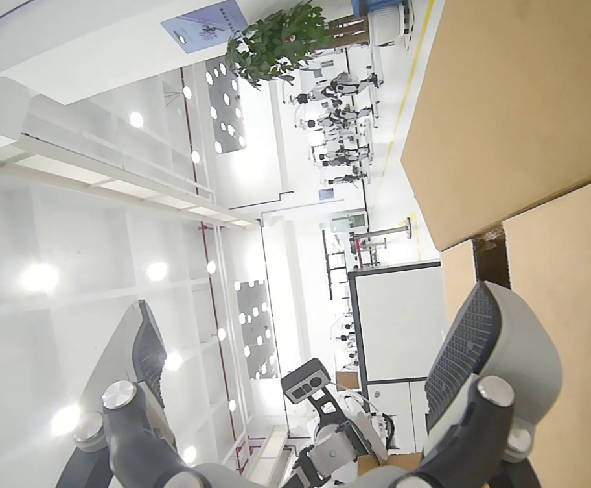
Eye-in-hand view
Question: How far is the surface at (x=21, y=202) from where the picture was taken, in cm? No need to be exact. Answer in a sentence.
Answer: Looking through the camera, the surface at (x=21, y=202) is about 390 cm away.

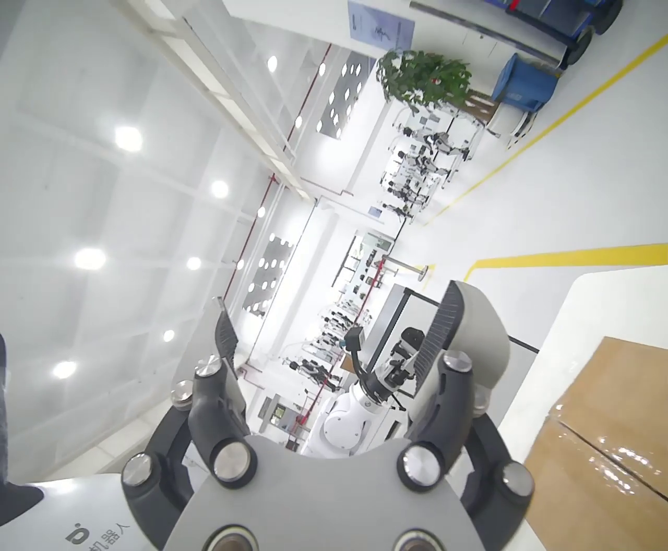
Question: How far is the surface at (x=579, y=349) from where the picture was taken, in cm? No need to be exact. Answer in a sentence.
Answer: Looking through the camera, the surface at (x=579, y=349) is about 49 cm away.

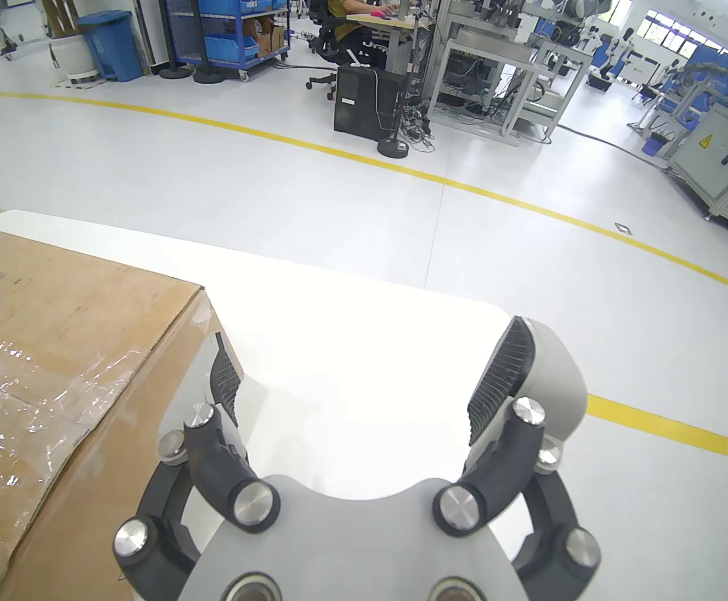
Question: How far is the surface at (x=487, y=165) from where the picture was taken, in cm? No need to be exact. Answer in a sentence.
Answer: Looking through the camera, the surface at (x=487, y=165) is about 227 cm away.

